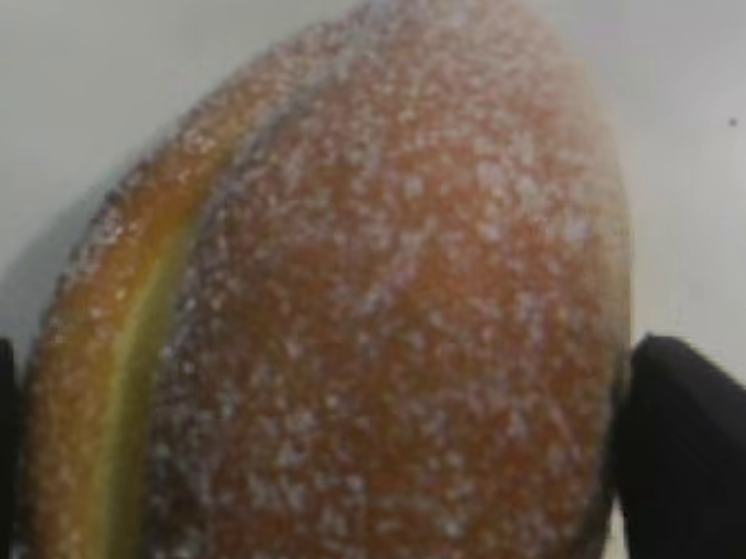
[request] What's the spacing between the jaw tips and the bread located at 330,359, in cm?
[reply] 2.6 cm
